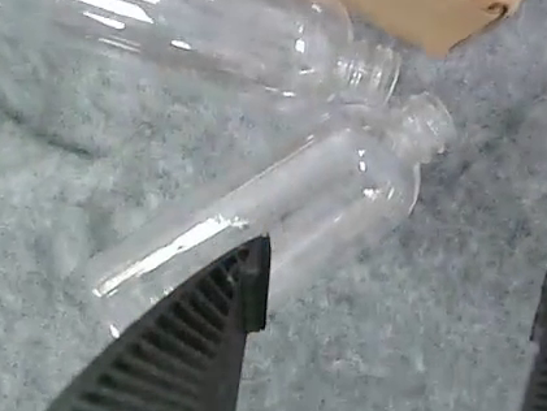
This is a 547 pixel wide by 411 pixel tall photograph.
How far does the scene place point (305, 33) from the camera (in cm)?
19.0

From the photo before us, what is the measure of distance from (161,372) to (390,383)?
0.393 ft

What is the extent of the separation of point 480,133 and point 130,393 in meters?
0.145

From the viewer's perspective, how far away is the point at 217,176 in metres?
0.195

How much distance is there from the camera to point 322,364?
0.197 metres

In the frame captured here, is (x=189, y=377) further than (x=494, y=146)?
No

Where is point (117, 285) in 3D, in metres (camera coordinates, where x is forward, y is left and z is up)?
(0.196, 0.049, -0.025)

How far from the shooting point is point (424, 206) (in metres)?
0.194

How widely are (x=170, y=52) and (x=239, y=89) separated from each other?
2.5 cm

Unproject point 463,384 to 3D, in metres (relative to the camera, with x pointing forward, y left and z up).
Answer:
(0.197, -0.064, -0.060)

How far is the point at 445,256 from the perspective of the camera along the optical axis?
195mm

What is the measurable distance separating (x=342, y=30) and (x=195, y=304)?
11.6 centimetres

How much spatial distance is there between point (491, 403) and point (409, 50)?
0.123 metres

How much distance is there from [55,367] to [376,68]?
14.1 cm

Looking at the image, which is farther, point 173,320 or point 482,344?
point 482,344

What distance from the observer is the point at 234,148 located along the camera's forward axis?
0.637 feet

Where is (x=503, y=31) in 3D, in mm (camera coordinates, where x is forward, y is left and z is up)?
(191, -78, 59)

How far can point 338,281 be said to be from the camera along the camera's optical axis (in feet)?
0.642

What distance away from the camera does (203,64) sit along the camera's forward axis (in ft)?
0.628

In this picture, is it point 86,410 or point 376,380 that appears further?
point 376,380

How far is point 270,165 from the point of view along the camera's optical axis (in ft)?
0.637
